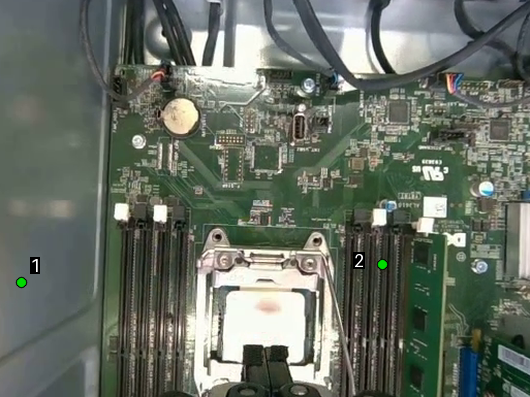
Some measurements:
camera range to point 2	229 millimeters.
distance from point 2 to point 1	176 millimeters.
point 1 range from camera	142 millimeters.
